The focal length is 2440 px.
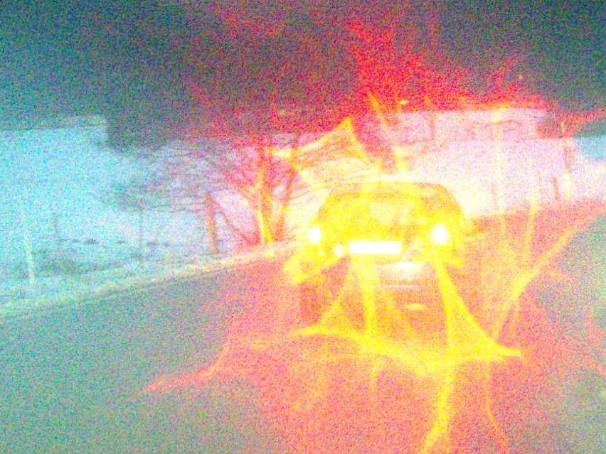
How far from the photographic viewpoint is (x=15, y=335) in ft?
77.7

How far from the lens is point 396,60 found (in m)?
67.3

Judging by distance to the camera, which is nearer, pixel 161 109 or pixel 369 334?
pixel 369 334

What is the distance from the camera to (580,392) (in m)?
18.2

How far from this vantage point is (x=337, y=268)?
24297mm

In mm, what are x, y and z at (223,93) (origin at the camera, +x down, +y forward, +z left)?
(-3588, 65887, 2142)

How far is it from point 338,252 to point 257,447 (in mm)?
9795

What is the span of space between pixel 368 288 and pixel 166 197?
44221 millimetres

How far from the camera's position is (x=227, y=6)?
66611 millimetres

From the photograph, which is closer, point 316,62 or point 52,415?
point 52,415

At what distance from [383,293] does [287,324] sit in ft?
3.34

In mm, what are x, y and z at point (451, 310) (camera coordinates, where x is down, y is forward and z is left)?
(813, 24108, -1459)

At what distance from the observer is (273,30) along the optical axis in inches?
2681

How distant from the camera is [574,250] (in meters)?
17.9

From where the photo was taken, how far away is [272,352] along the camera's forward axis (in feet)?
77.6

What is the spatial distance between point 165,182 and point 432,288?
146 feet

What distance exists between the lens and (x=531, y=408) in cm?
1711

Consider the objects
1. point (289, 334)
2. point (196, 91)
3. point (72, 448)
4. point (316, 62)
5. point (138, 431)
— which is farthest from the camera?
point (196, 91)

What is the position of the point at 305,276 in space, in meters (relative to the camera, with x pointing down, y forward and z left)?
(0.49, 24.28, -0.02)

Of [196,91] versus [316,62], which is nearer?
[316,62]

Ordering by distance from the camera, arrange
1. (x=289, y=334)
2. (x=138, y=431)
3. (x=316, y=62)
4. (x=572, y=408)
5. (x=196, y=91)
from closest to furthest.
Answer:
(x=138, y=431) → (x=572, y=408) → (x=289, y=334) → (x=316, y=62) → (x=196, y=91)

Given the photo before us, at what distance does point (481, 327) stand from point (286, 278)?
2.00 m

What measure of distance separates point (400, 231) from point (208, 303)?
6.68 ft
